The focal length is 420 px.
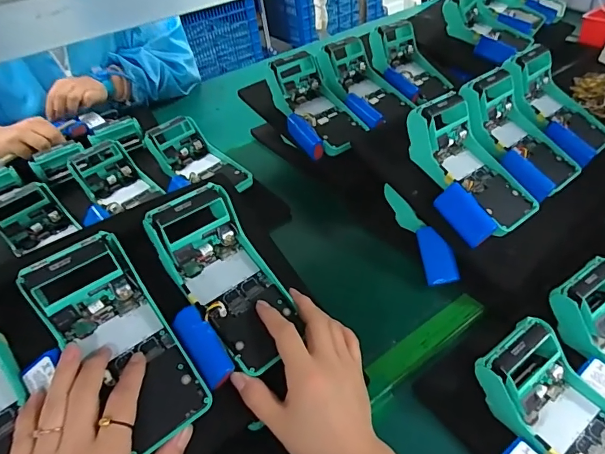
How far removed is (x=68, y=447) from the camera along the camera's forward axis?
0.299 metres

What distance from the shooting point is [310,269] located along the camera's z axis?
2.138 ft

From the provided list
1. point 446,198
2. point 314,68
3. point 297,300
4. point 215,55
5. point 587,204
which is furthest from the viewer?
point 215,55

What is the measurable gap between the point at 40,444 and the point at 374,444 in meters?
0.235

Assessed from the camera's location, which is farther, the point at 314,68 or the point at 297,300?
the point at 314,68

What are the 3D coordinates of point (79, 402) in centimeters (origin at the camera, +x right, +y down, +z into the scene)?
(-16.2, 12.8, 31.9)

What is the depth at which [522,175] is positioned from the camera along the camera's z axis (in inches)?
19.21

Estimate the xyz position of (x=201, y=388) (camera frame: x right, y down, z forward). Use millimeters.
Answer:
(-83, 134, 356)

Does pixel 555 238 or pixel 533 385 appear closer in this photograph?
pixel 533 385

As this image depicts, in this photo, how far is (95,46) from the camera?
0.849m

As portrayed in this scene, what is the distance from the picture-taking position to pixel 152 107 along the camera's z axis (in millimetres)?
903

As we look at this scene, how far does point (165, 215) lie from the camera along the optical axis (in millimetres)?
381

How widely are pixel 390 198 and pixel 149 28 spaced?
2.224 ft

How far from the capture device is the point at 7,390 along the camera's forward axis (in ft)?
1.132

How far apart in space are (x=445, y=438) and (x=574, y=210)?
13.16 inches

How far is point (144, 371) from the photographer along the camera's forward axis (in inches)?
13.74

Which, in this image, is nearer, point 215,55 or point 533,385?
point 533,385

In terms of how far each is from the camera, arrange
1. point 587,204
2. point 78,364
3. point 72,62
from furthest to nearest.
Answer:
point 72,62 → point 587,204 → point 78,364

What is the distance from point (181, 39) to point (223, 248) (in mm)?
698

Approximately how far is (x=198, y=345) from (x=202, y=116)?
0.633 m

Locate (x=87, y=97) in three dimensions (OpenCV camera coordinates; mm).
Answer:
(-374, -227, 764)

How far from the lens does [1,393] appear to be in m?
0.343

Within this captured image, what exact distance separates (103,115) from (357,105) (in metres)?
0.516
